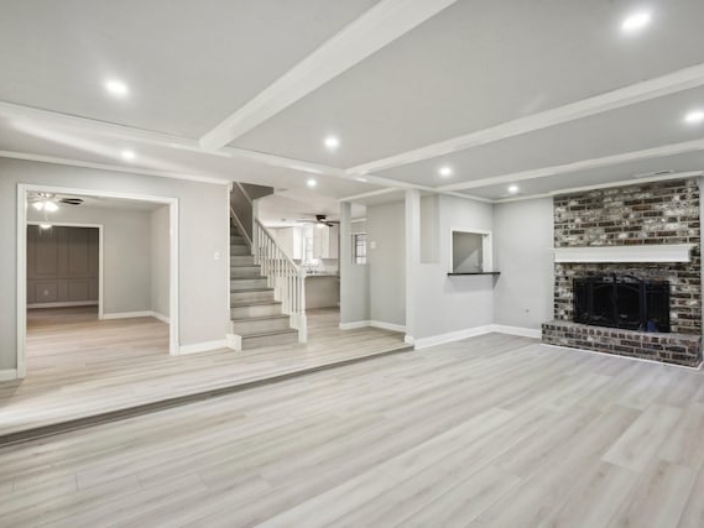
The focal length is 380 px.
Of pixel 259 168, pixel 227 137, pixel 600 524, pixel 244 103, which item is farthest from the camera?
pixel 259 168

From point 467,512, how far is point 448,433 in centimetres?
93

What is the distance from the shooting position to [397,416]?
10.7 feet

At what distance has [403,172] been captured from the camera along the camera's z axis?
4.94 meters

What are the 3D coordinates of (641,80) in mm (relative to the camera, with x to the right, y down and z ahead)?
(1896, -1200, 2538)

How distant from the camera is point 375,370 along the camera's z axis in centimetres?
461

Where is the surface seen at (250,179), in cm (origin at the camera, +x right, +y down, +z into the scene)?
(-142, -117, 525)

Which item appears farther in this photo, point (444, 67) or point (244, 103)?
point (244, 103)

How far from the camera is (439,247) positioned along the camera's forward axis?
20.1 ft

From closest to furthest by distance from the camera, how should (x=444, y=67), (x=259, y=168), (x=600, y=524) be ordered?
(x=600, y=524)
(x=444, y=67)
(x=259, y=168)

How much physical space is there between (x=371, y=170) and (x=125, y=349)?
4.25 m

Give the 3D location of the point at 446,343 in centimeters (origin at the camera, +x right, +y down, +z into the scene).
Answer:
(148, 126, 605)

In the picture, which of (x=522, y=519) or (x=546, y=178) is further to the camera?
(x=546, y=178)

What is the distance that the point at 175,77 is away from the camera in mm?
2425

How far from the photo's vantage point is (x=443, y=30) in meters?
1.95

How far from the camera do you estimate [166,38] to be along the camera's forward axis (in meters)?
1.99

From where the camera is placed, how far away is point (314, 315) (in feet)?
27.4

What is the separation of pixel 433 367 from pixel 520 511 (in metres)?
2.67

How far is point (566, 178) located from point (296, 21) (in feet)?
15.2

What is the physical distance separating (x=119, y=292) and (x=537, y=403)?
27.8 feet

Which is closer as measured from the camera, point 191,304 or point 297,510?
point 297,510

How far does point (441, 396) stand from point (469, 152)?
100.0 inches

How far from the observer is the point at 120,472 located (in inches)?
92.7
